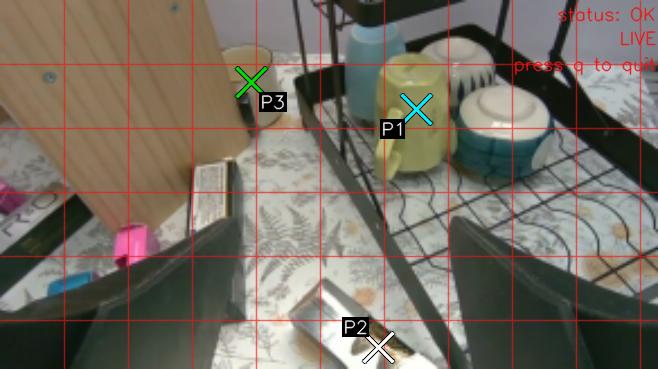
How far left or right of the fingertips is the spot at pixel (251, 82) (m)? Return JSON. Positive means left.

{"left_m": 0.117}

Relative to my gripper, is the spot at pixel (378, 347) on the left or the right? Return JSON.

{"result": "right"}

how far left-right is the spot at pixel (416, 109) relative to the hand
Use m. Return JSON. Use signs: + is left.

{"left_m": -0.069}

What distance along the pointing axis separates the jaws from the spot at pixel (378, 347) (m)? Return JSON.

{"result_m": 0.027}

